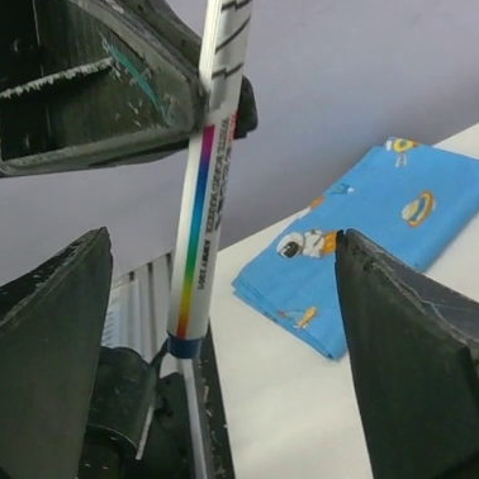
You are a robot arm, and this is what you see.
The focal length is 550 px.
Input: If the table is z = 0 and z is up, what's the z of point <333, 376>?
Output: About 0 millimeters.
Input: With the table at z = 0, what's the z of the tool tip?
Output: About 339 millimeters.
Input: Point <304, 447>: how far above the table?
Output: About 0 millimeters.
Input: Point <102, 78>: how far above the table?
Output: About 386 millimeters.
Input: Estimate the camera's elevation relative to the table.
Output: About 425 millimeters.
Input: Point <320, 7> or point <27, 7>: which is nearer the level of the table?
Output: Point <320, 7>.
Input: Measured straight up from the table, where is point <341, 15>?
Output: About 189 millimeters.
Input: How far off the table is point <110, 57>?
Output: About 391 millimeters.
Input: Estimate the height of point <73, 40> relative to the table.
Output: About 396 millimeters.
